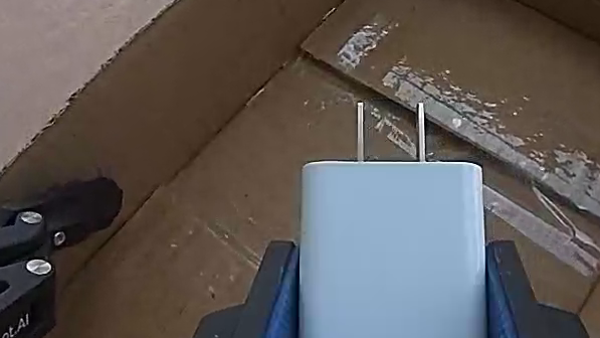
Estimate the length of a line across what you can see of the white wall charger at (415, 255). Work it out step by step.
Physical size ≈ 3.4 cm
Edges: (299, 258), (484, 254)
Size in the image = √((484 − 299)² + (258 − 254)²) = 185 px
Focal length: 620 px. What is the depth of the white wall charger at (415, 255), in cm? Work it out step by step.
Distance from the camera = focal length × physical size / size in the image = 620 × 3.4 / 185 = 11.4 cm
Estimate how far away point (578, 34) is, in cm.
26.5
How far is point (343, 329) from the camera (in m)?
0.105
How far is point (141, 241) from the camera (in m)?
0.217
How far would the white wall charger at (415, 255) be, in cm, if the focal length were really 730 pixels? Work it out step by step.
Distance from the camera = focal length × physical size / size in the image = 730 × 3.4 / 185 = 13.4 cm
